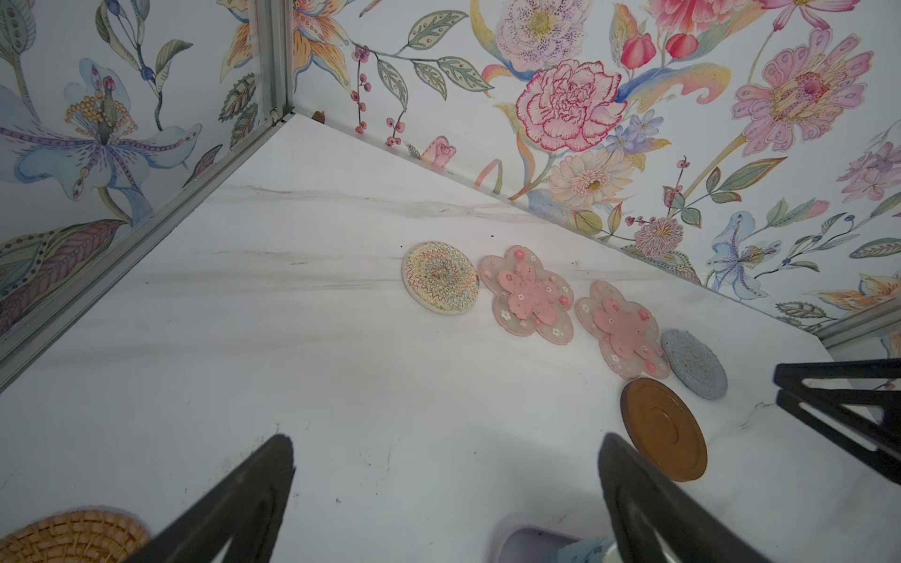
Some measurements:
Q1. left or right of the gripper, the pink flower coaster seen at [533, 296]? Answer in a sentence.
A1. With the gripper as reference, the pink flower coaster seen at [533, 296] sits to the right.

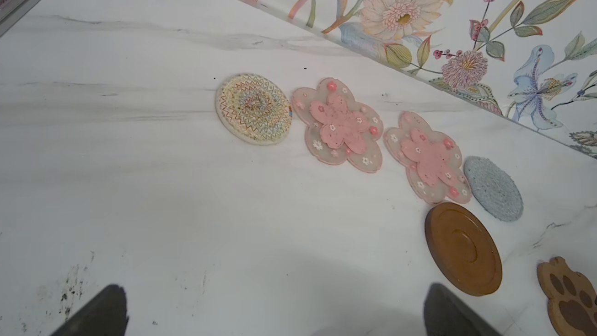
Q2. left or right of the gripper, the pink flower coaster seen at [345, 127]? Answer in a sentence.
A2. With the gripper as reference, the pink flower coaster seen at [345, 127] sits to the right.

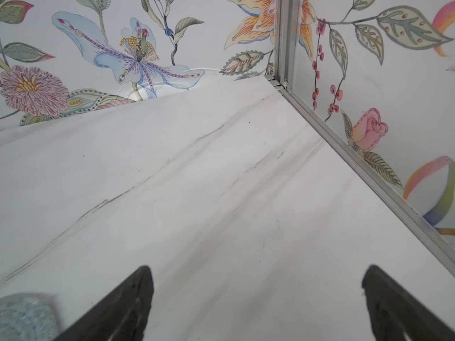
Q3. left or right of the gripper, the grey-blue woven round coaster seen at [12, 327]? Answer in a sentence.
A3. With the gripper as reference, the grey-blue woven round coaster seen at [12, 327] sits to the left.

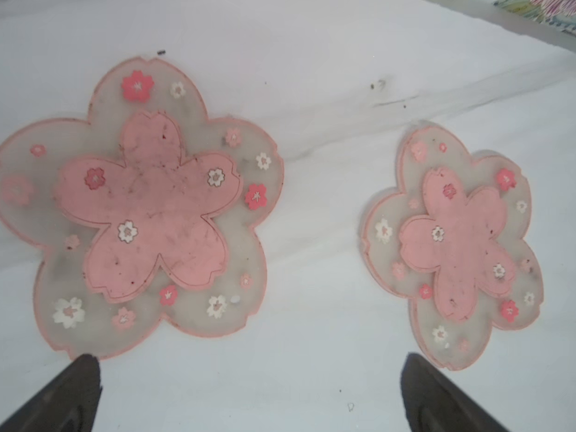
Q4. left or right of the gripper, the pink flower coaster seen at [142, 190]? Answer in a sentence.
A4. With the gripper as reference, the pink flower coaster seen at [142, 190] sits to the left.

